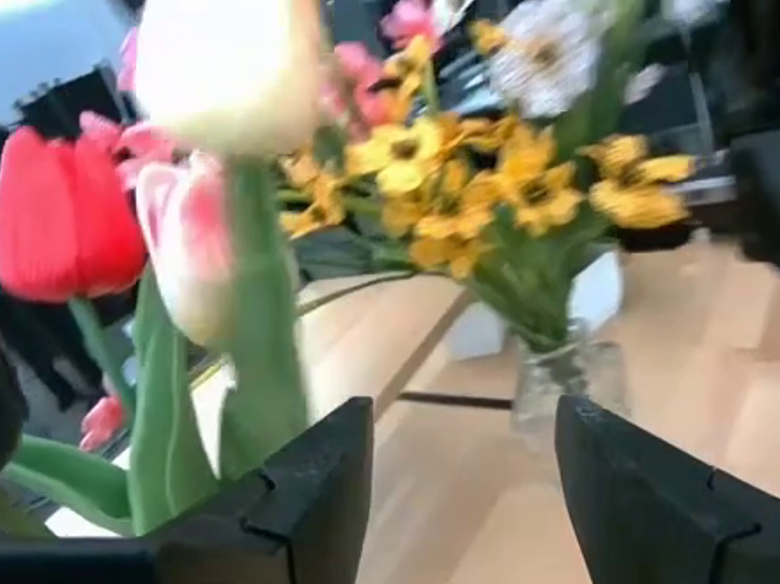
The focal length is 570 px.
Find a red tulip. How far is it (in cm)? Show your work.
Position in the image: (61, 215)
Edge pixels: (68, 140), (68, 298)
Size in pixels = 298 - 140 = 158 px
Actual size ≈ 4.0 cm
Depth = focal length · actual size / size in pixels = 570 · 4.0 / 158 = 14.4 cm
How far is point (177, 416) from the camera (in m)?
0.153
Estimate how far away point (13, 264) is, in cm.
13.5
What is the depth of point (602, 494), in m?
0.083
